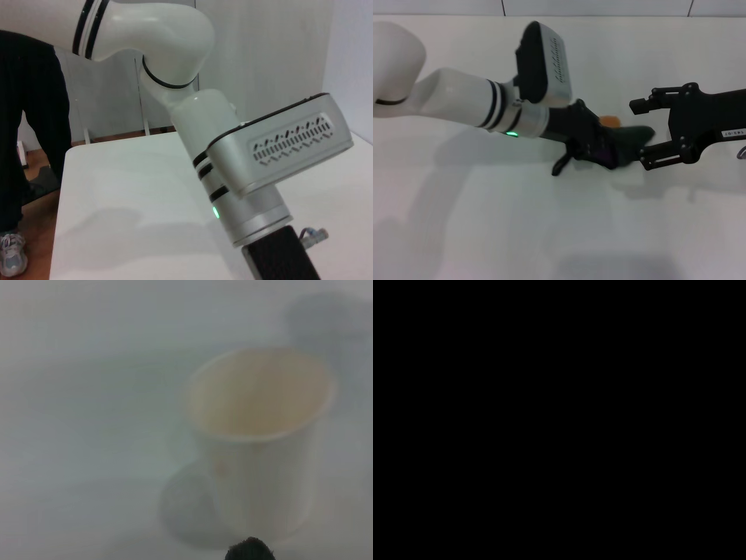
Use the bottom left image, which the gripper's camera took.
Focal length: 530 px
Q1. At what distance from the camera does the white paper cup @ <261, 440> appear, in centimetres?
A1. 23.1 centimetres

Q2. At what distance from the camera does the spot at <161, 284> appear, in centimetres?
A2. 56.1 centimetres

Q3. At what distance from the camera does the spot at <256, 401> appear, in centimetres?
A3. 28.6 centimetres

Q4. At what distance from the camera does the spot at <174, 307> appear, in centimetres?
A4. 51.7 centimetres

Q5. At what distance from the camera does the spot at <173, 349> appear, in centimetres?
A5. 45.6 centimetres

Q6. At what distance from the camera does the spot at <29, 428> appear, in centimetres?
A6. 39.5 centimetres

